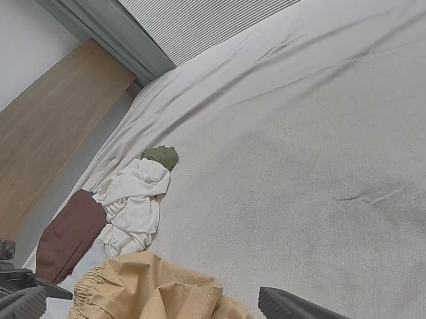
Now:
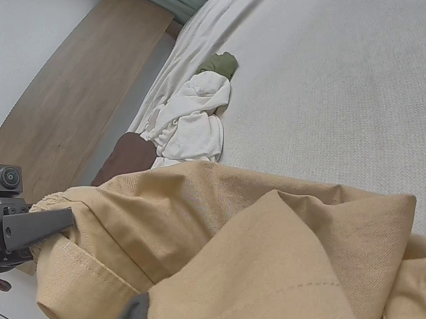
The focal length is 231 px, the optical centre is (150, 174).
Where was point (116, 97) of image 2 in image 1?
[71, 147]
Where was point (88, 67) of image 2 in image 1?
[51, 114]
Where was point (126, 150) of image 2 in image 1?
[79, 207]
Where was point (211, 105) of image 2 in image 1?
[153, 192]
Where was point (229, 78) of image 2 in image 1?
[170, 170]
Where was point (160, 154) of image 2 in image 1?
[109, 221]
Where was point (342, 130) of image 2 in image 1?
[230, 239]
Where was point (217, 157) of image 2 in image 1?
[153, 235]
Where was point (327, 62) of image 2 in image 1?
[234, 187]
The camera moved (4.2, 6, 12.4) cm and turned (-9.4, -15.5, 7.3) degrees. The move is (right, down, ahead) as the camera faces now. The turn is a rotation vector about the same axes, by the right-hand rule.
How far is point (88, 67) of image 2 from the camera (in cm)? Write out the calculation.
Same point in image 1: (51, 114)
Lens distortion: too large to triangulate
Depth by eye ≈ 98.2 cm
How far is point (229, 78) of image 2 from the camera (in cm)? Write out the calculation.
Same point in image 1: (170, 170)
Lens distortion: too large to triangulate
Depth by eye ≈ 39.0 cm
